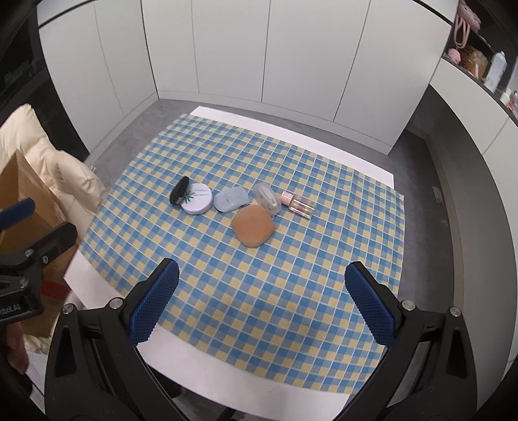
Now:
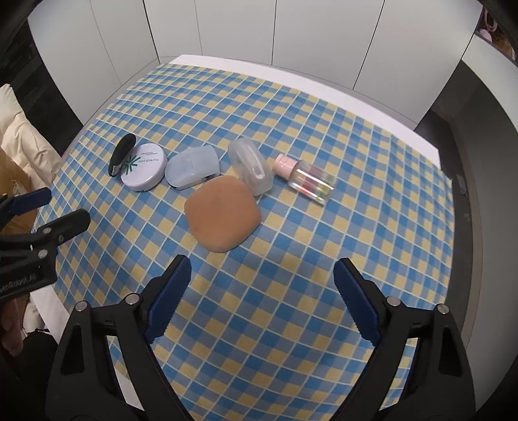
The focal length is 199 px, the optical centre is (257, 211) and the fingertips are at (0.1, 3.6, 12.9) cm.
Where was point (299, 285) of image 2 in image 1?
[299, 262]
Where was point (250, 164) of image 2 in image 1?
[269, 198]
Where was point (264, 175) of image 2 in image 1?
[276, 203]
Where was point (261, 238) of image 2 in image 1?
[276, 238]
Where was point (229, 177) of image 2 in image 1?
[255, 205]
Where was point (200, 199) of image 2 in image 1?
[241, 218]
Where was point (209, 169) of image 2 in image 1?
[243, 201]
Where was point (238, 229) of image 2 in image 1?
[265, 234]
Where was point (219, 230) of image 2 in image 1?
[255, 235]
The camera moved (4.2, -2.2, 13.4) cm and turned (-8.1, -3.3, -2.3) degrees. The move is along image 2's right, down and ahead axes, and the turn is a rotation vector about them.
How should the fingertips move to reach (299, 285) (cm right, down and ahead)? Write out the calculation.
Same point in image 1: (299, 262)
Lens distortion: small
Corrected for the turn = (299, 262) rotated by (8.1, 3.3, 2.3) degrees = (308, 235)
Shift in y = 235 - 285 = -50 px
Pixels from centre = 235 - 211 = 24 px
Depth = (focal length * move down - pixels from centre * move ahead) / shift = (199 * (-2.2) - 24 * 13.4) / (-50) = (-437.8 - 321.6) / (-50) = -759.4 / (-50) = 15.2 cm
Right of the camera ≈ 3.5 cm
Down from the camera ≈ 6.0 cm
From the fingertips = (right, down, depth) - fingertips = (3.5, 6.0, 15.2) - (0.1, 3.6, 12.9) = (3.4, 2.4, 2.3) cm
If I closed now, would that point be between the fingertips? no
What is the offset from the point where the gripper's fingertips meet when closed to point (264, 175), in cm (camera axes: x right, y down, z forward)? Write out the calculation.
Same point in image 1: (276, 203)
Lens distortion: small
Corrected for the turn = (276, 203) rotated by (8.1, 3.3, 2.3) degrees = (289, 175)
Shift in x = 289 - 264 = 25 px
Pixels from centre = 289 - 257 = 32 px
Depth = (focal length * move right - pixels from centre * move ahead) / shift = (199 * 4.2 - 32 * 13.4) / 25 = (835.8 - 428.8) / 25 = 407 / 25 = 16.3 cm
Right of the camera = (x - centre x) * depth / focal length = (264 - 257) * 16.3 / 199 = 0.6 cm
Down from the camera = (y - centre y) * depth / focal length = (175 - 211) * 16.3 / 199 = -2.9 cm
From the fingertips = (right, down, depth) - fingertips = (0.6, -2.9, 16.3) - (0.1, 3.6, 12.9) = (0.5, -6.5, 3.4) cm
If I closed now, would that point be between the fingertips? no
